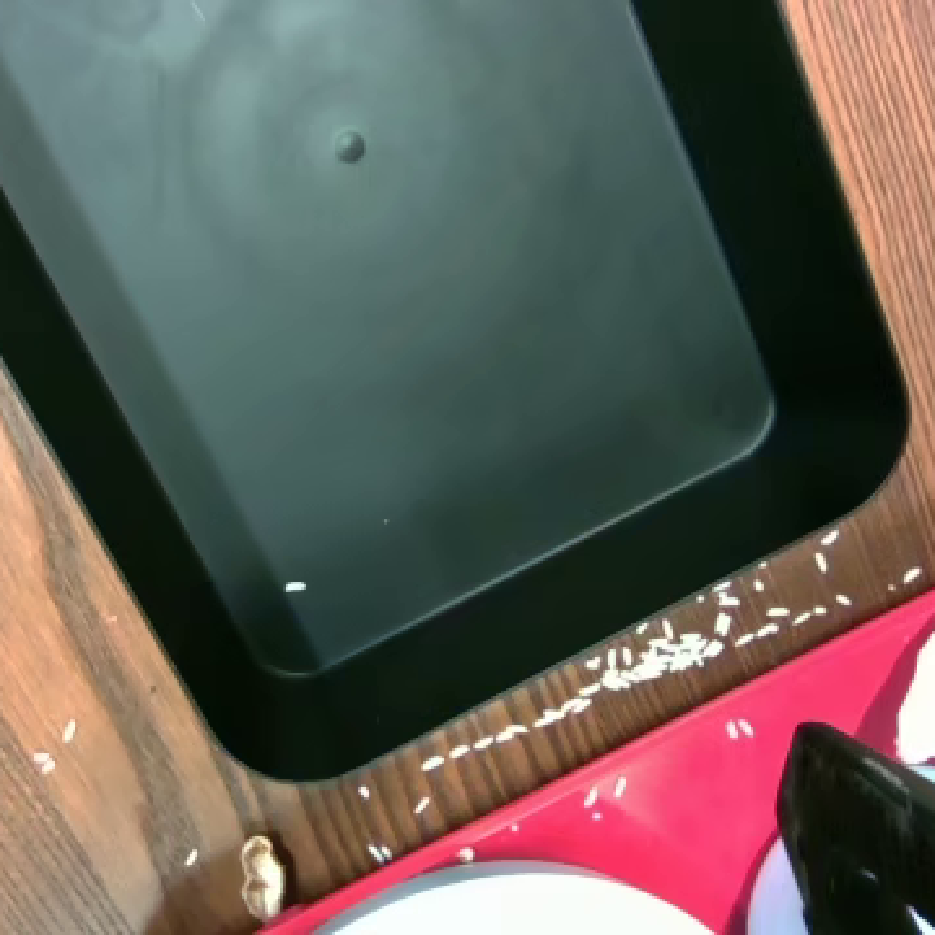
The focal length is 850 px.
sideways offset of the black tray seen at x=409, y=268 from fingertips: Right by 0.01 meters.
TCP to the black tray seen at x=409, y=268 along tool axis: 0.15 meters.
